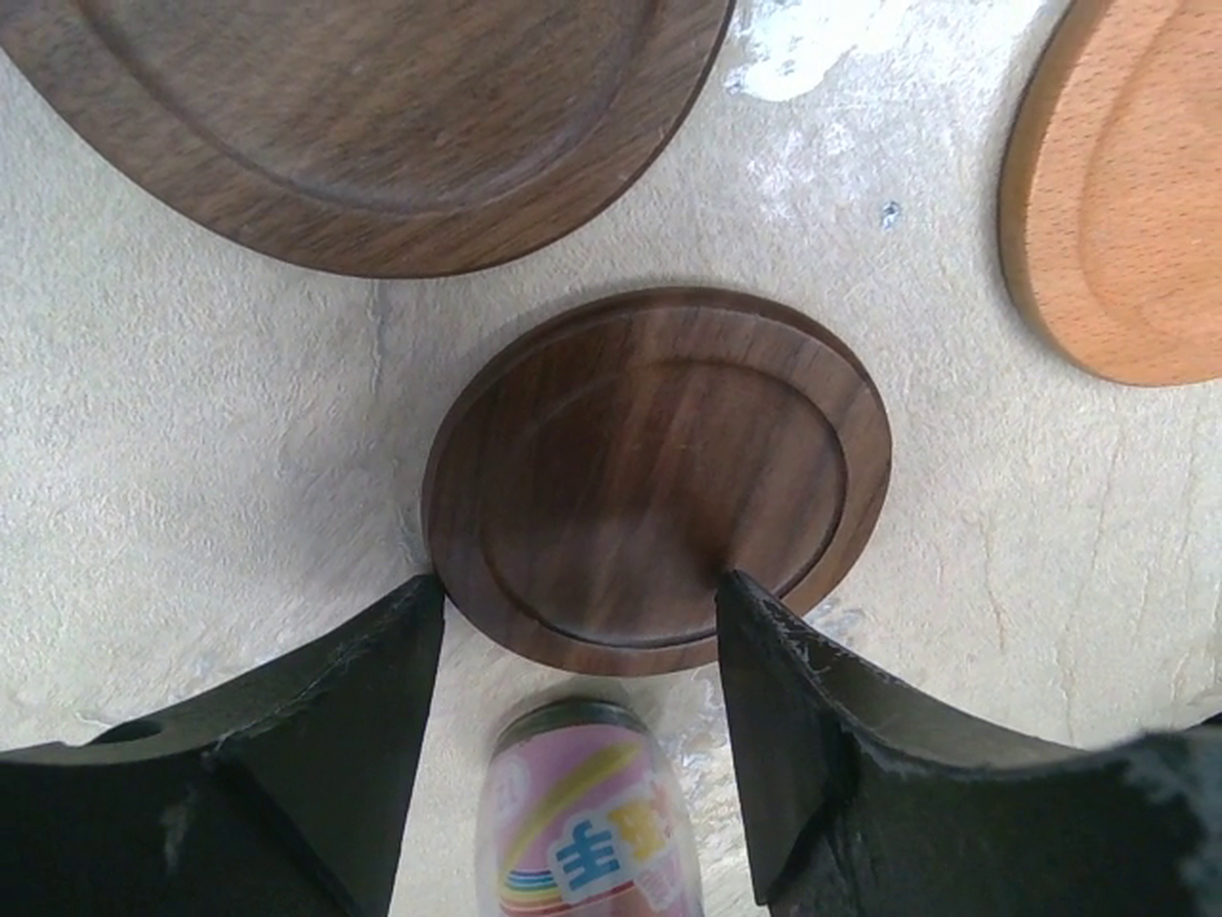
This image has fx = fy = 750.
In reality, the dark brown coaster near x=669, y=438 is 8.5 cm wide.
